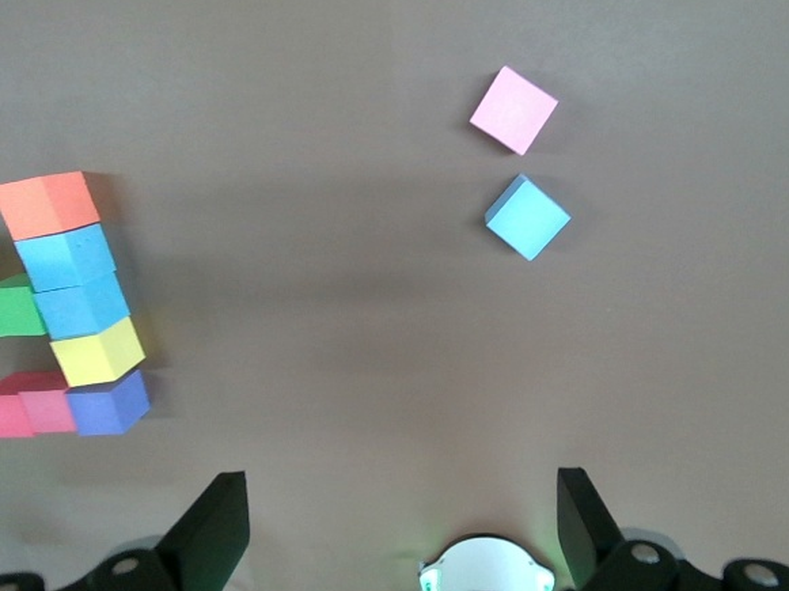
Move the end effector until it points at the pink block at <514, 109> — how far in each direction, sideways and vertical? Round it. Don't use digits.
Nine centimetres to the right; nineteen centimetres up.

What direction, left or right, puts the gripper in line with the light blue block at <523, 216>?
Right.

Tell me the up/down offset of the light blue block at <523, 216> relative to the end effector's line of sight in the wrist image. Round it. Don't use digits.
Nine centimetres up.

